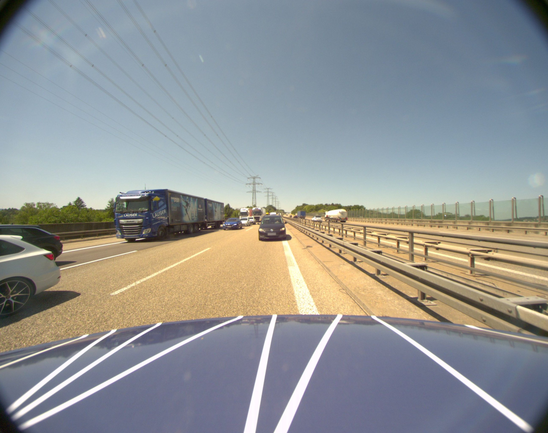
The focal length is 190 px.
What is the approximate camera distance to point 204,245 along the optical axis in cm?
1170

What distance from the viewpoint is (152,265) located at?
706 cm

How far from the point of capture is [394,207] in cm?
3924

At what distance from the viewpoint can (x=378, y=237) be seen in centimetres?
900

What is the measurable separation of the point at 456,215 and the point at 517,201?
676cm

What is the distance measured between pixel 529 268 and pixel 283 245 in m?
8.49

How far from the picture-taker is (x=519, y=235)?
17.3 m

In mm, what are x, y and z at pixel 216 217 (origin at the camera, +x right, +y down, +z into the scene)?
(-8252, -243, 27182)

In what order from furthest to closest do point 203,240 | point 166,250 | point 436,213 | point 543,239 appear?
point 436,213 > point 543,239 > point 203,240 > point 166,250

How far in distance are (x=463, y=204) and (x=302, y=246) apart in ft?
89.3

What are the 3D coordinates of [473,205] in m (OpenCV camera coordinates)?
(23.89, -1.63, 23.20)

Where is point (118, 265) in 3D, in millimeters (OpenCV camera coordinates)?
(-5978, 1768, 7345)

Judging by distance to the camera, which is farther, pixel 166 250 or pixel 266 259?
pixel 166 250

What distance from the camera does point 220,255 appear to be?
27.9ft

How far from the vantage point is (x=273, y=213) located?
55773 millimetres

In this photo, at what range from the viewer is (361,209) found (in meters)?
55.2

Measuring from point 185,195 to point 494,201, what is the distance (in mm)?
32839

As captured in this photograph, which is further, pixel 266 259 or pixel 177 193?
pixel 177 193

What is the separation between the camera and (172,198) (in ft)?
52.2

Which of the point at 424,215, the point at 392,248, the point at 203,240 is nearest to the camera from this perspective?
the point at 392,248

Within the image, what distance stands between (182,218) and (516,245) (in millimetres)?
23638

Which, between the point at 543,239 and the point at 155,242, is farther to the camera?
the point at 543,239

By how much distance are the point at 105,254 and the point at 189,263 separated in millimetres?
5973
